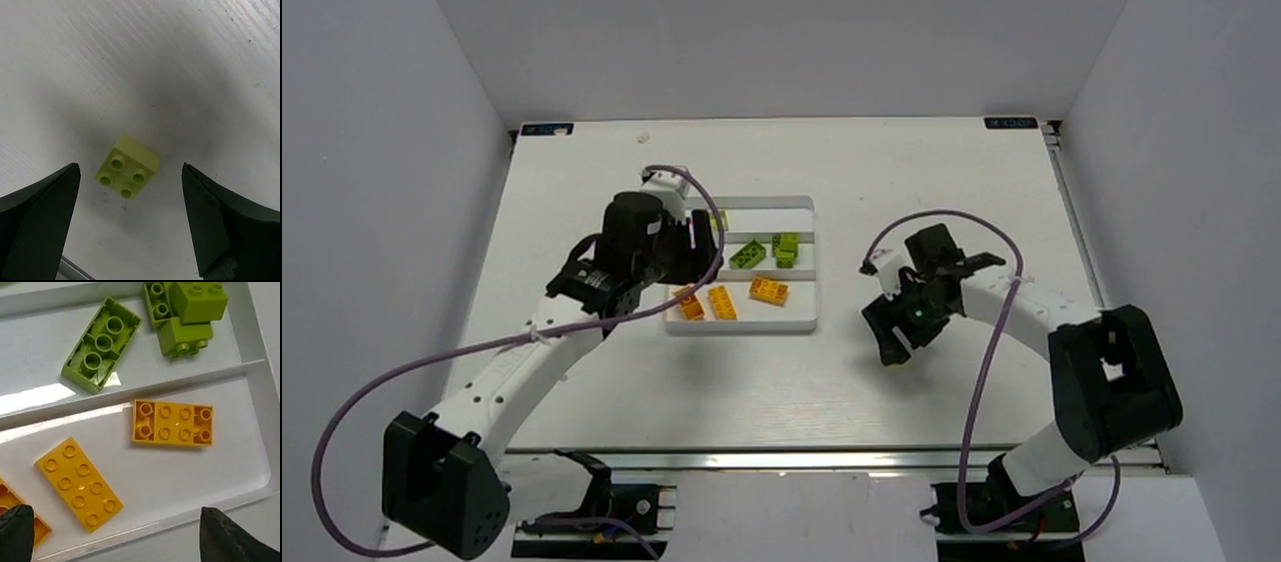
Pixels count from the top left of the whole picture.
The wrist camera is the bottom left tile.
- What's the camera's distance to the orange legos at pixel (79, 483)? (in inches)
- 11.9 in
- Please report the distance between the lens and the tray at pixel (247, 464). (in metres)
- 0.358 m
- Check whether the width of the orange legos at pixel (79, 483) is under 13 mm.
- no
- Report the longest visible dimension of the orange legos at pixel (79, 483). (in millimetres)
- 63 mm
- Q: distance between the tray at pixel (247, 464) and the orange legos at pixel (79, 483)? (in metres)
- 0.146 m
